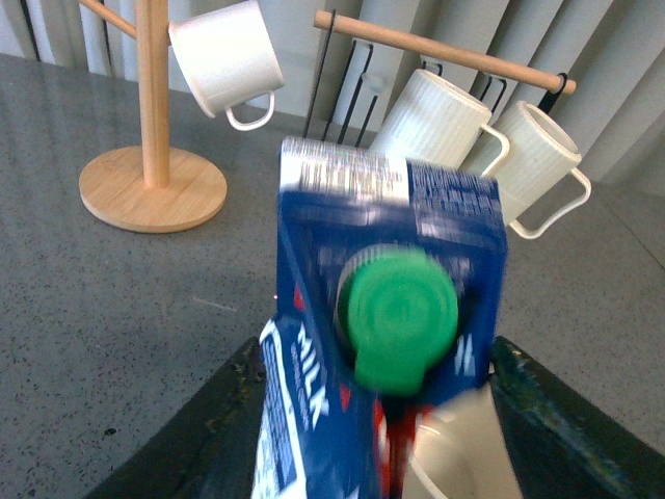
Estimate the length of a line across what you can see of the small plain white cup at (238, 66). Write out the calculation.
Real span ≈ 6.9 cm
Edge pixels: (187, 84), (275, 54)
Span in pixels = sqrt((275 - 187)^2 + (84 - 54)^2) = 93 px
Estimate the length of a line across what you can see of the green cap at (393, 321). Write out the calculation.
Real span ≈ 2.5 cm
Edge pixels: (345, 327), (457, 315)
Span in pixels = sqrt((457 - 345)^2 + (327 - 315)^2) = 113 px
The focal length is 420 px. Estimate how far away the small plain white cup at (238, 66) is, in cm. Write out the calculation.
Distance from the camera = focal length * real span / span in pixels = 420 * 6.9 / 93 = 31.2 cm
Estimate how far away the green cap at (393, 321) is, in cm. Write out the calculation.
Distance from the camera = focal length * real span / span in pixels = 420 * 2.5 / 113 = 9.3 cm
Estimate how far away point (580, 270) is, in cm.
50.0
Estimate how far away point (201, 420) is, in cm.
7.1
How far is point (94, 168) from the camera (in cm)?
38.1
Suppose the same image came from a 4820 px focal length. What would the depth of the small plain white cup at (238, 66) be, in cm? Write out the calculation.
Distance from the camera = focal length * real span / span in pixels = 4820 * 6.9 / 93 = 357.6 cm
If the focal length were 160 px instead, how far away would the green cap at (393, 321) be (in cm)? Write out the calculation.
Distance from the camera = focal length * real span / span in pixels = 160 * 2.5 / 113 = 3.5 cm
